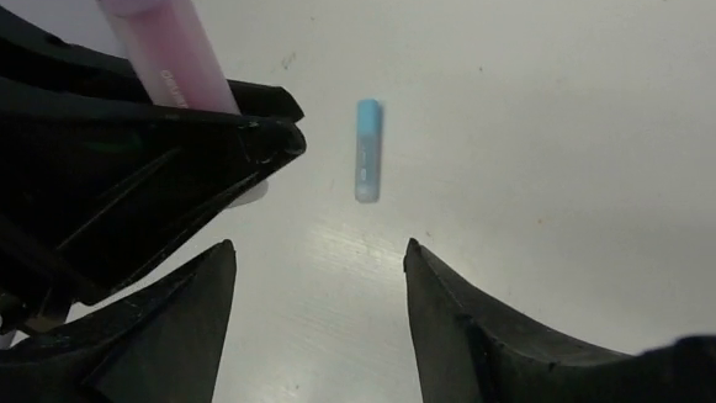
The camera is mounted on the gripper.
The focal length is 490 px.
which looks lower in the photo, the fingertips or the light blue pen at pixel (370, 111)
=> The fingertips
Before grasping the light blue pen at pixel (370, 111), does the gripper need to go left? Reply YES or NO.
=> NO
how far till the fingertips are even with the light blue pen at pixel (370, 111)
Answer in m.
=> About 0.341 meters
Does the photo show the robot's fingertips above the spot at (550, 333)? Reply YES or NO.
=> YES
